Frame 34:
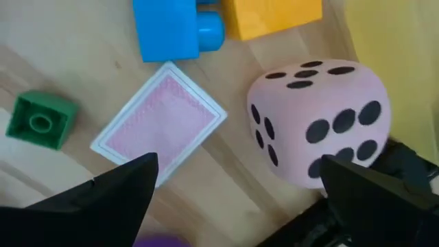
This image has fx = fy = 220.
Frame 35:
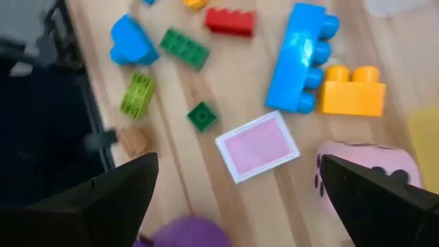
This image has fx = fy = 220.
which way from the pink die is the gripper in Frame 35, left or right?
left

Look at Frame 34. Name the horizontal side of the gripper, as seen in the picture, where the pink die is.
right

